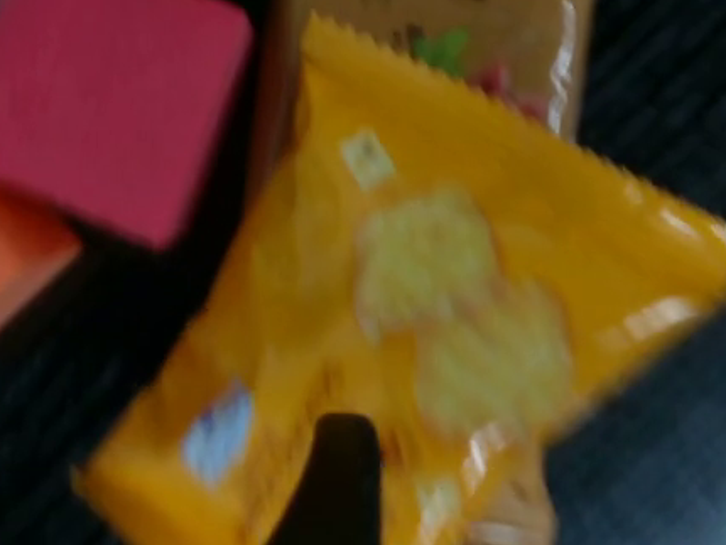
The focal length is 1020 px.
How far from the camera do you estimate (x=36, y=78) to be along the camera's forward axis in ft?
0.511

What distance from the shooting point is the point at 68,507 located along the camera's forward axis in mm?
194

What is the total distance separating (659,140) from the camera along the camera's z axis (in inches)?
7.39

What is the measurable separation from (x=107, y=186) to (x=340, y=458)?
7.6cm

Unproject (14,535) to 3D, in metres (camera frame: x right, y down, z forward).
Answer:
(-0.067, 0.051, 0.194)

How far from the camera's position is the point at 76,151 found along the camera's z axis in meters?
0.157

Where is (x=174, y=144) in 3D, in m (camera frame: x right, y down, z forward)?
(-0.029, -0.020, 0.157)

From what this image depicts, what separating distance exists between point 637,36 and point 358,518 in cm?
12.7

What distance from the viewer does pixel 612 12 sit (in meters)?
0.187

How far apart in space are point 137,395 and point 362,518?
113 millimetres

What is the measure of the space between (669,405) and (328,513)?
0.116m

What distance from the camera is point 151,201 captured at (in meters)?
0.157

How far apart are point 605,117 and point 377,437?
10.4 centimetres

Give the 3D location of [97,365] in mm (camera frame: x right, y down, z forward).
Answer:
(-51, 18, 192)

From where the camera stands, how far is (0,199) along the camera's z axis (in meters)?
0.163

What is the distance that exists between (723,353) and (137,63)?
115 mm

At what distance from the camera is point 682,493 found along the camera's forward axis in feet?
0.624

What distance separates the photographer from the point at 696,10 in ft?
0.611
